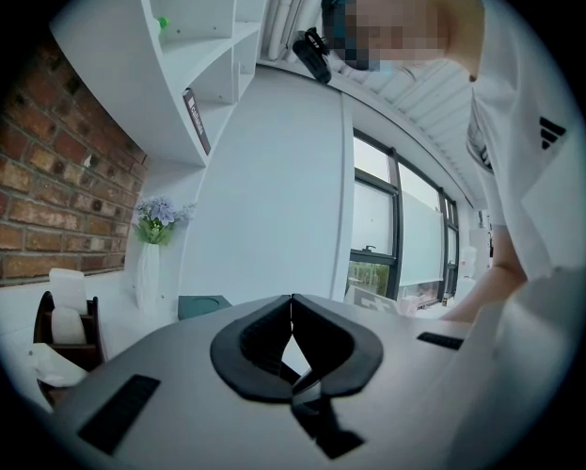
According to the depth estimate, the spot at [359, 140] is 1.49 m from the camera.
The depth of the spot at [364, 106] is 1.16 m.
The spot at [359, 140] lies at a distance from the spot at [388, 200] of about 0.83 m.
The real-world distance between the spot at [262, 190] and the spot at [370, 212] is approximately 1.14 m.
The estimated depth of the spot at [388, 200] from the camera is 1.48 m.
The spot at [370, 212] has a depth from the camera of 1.37 m.
